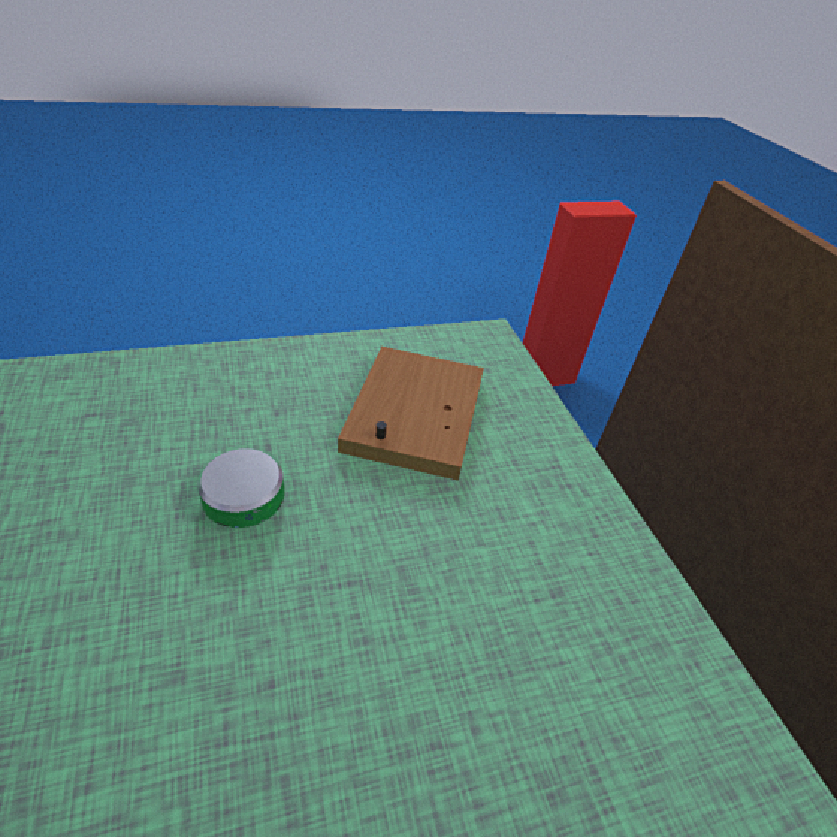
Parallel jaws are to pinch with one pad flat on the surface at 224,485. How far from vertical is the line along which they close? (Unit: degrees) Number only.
0
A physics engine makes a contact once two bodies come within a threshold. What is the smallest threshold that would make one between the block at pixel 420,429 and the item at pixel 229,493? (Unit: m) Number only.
0.076
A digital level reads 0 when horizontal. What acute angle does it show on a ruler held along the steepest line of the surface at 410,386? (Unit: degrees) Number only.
0
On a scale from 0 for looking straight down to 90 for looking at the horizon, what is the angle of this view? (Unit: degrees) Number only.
47
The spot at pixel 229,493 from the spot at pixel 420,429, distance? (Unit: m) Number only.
0.229
